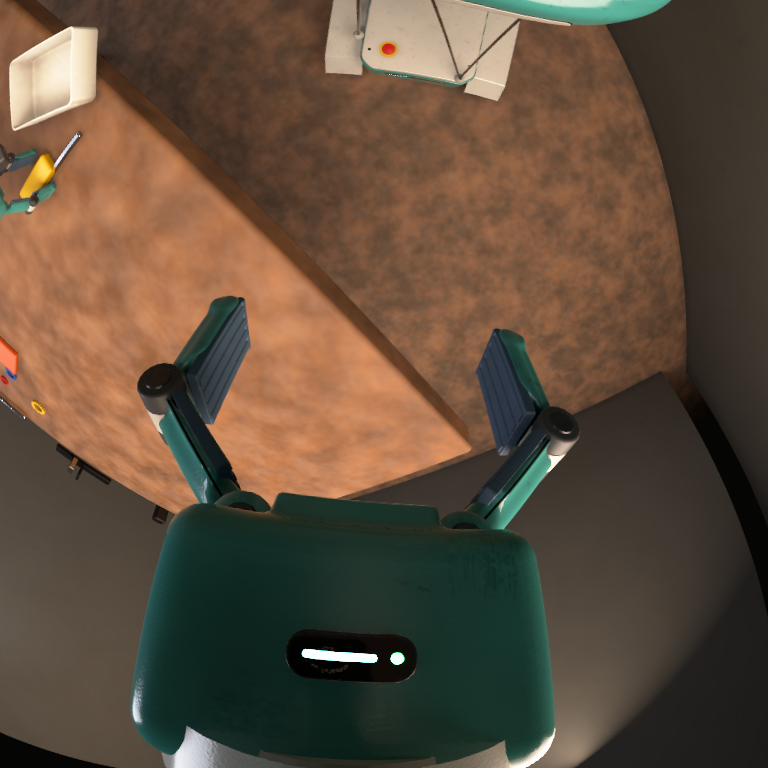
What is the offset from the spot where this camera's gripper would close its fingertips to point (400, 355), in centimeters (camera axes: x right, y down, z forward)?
(3.2, -2.5, 40.2)

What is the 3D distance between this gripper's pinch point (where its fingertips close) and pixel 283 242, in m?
0.32

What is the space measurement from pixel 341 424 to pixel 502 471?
518 mm

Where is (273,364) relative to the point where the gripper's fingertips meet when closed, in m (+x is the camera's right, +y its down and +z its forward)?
(-0.156, -0.009, 0.358)

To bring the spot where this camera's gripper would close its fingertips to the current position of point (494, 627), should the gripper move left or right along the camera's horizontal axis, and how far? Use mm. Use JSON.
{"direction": "right", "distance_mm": 24}

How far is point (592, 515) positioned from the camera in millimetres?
1455

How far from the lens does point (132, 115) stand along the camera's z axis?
22.8 cm

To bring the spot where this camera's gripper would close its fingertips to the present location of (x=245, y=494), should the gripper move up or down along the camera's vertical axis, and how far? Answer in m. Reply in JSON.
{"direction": "down", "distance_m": 0.044}

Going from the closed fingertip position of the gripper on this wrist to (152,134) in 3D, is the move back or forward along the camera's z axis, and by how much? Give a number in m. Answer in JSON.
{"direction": "forward", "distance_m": 0.116}

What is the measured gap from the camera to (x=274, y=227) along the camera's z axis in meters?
0.38

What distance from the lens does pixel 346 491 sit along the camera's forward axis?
76.5 centimetres

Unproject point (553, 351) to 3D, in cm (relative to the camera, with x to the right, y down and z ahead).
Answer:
(82.3, -15.8, 153.9)

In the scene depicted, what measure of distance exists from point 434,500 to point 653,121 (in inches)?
91.31

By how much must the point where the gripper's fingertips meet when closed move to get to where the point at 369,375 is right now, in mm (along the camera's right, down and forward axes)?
(-15, 7, 370)

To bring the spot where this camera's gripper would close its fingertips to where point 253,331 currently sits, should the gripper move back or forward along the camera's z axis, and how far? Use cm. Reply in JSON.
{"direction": "forward", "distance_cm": 31.5}

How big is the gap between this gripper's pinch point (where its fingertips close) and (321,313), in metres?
0.31

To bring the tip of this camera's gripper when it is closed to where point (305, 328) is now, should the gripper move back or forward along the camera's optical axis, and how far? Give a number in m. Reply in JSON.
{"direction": "forward", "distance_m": 0.312}

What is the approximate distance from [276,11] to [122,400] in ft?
3.94

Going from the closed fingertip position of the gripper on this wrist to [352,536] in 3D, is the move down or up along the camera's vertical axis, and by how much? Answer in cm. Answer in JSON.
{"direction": "down", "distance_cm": 4.5}

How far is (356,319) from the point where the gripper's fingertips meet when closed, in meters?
0.34
